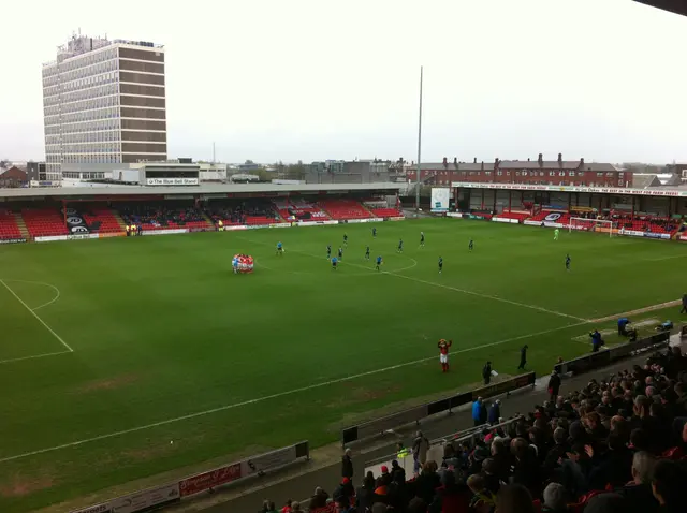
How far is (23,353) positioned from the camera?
25000 mm

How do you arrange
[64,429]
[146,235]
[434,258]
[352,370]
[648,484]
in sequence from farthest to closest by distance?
[146,235]
[434,258]
[352,370]
[64,429]
[648,484]

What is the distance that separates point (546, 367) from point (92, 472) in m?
16.9

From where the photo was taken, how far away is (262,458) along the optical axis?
15102 millimetres

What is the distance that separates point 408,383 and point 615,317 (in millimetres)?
15690

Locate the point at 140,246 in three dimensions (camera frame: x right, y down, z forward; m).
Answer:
(-20.66, -1.04, 59.72)

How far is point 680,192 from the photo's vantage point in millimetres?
67312

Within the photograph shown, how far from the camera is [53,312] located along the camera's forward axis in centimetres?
3216

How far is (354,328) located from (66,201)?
55161 millimetres

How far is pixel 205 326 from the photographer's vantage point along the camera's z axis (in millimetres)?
29266

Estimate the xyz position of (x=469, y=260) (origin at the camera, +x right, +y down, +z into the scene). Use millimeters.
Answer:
(10926, 325, 50938)

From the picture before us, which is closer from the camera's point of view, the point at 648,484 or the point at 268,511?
the point at 648,484

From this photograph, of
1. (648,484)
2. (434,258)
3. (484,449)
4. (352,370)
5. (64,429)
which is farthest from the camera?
(434,258)

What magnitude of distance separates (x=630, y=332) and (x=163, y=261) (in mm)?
36645

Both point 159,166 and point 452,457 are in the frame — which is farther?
point 159,166

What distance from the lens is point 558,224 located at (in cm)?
7956

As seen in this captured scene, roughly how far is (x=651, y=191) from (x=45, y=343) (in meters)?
68.1

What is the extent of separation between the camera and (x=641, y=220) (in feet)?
242

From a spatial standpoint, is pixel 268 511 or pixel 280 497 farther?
pixel 280 497

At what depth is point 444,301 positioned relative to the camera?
35.3 metres

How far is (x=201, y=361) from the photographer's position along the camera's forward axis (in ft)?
79.0

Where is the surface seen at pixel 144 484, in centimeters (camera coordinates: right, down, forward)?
(-504, 577, 1488)

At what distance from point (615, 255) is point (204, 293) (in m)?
37.6
